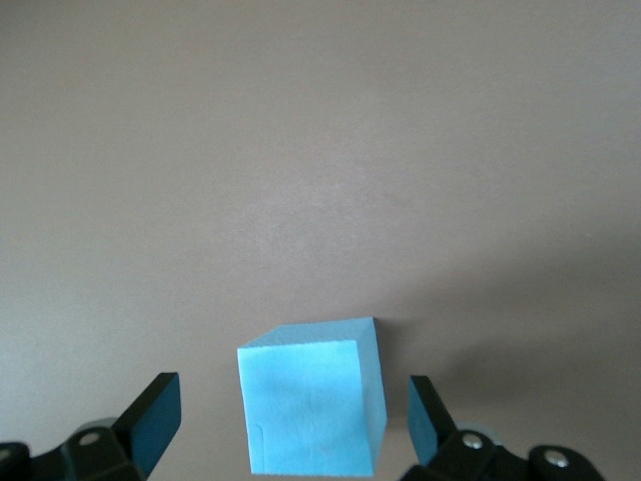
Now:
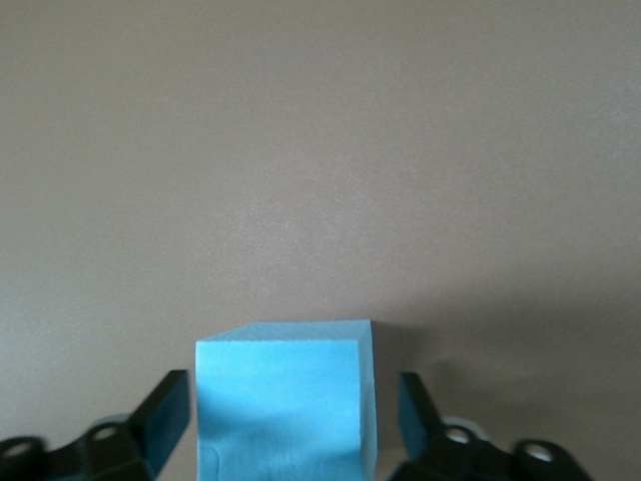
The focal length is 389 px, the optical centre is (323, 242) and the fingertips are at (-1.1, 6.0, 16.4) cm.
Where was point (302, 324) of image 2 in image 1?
[318, 324]
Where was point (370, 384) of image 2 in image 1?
[373, 370]
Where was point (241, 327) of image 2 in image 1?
[270, 330]
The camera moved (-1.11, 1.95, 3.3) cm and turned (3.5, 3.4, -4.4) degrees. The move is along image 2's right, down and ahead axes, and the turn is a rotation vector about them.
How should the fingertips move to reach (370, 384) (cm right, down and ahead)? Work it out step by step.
Same point in image 1: (373, 370)
Lens distortion: small
With the camera's turn undone = (373, 370) rotated by (-3.5, -3.4, 4.4) degrees = (340, 399)
Disparity in x = 340 - 370 = -30 px
Pixels from centre = 340 - 323 = 17 px
Depth = (focal length * move right - pixels from centre * move ahead) / disparity = (389 * (-1.11) - 17 * 3.3) / (-30) = (-431.79 - 56.1) / (-30) = -487.89 / (-30) = 16.3 cm
Right of the camera = (x - centre x) * depth / focal length = (370 - 323) * 16.3 / 389 = 2.0 cm
Down from the camera = (y - centre y) * depth / focal length = (384 - 242) * 16.3 / 389 = 6.0 cm
From the fingertips = (right, down, depth) - fingertips = (2.0, 6.0, 16.3) - (-1.1, 6.0, 16.4) = (3.1, 0.0, -0.1) cm
Between the fingers? maybe
